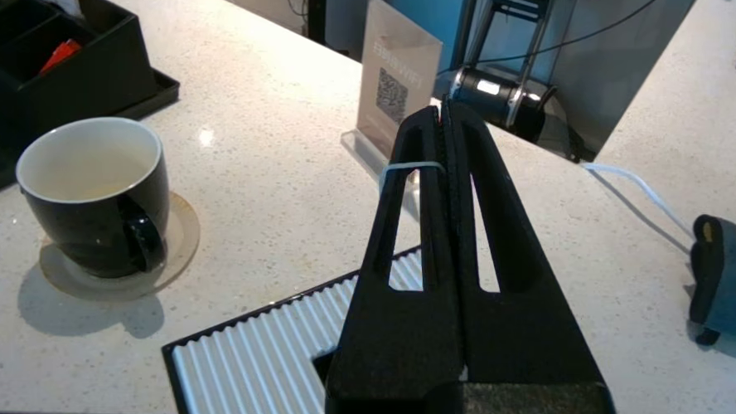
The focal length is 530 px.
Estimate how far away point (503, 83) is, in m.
1.31
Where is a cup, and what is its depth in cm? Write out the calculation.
Pixel: (91, 170)
Opposite edges: (82, 120), (108, 277)
Size in pixels = √((108 - 82)² + (277 - 120)²) = 159 px
Physical size ≈ 11.8 cm
Distance from the camera = focal length · physical size / size in pixels = 530 · 11.8 / 159 = 39.3 cm
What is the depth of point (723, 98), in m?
0.72
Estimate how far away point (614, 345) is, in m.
0.41
